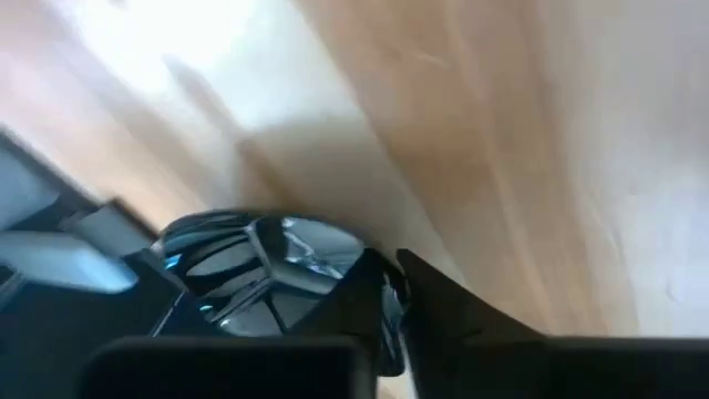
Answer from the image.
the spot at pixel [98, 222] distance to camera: 6.1 in
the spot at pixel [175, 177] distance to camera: 4.9 in
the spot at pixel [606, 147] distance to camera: 2.7 in
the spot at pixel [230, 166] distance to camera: 4.4 in
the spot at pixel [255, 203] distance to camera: 4.7 in
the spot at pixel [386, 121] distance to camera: 3.2 in
